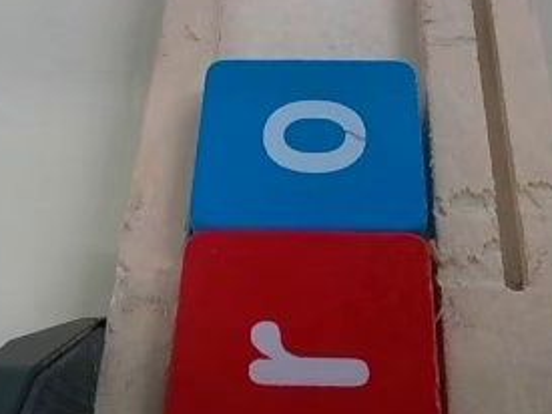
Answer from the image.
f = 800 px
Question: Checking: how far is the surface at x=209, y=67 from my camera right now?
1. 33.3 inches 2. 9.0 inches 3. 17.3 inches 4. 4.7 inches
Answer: 4.

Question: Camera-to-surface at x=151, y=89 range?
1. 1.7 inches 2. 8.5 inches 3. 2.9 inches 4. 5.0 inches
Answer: 4.

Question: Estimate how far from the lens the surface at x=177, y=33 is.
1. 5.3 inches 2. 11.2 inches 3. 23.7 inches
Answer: 1.

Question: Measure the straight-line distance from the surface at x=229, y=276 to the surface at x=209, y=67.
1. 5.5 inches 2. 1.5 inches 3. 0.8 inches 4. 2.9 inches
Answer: 2.

